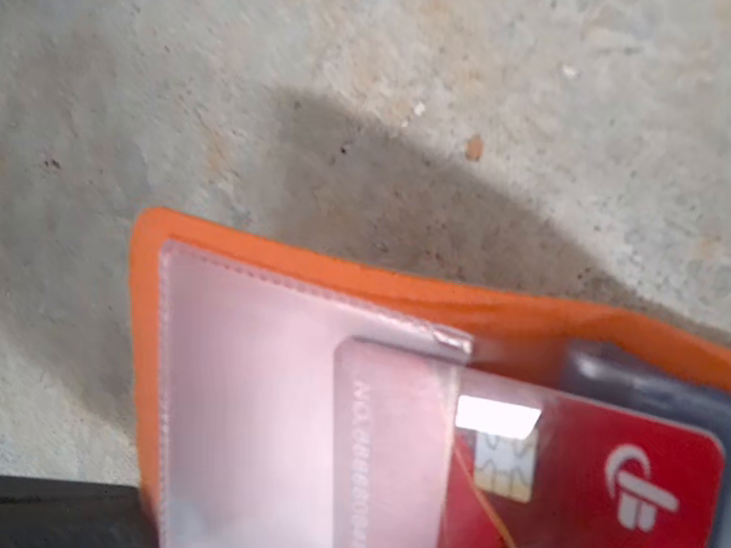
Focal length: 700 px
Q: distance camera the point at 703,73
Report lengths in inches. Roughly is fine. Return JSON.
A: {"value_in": 3}
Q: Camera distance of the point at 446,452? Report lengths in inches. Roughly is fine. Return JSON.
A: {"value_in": 4}
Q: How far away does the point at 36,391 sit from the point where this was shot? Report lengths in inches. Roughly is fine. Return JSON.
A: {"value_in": 10}
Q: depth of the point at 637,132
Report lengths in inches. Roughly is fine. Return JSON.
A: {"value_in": 3}
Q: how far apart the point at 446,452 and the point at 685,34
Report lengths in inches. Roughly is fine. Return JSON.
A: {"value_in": 2}
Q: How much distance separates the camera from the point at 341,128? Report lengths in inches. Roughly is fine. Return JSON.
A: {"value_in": 5}
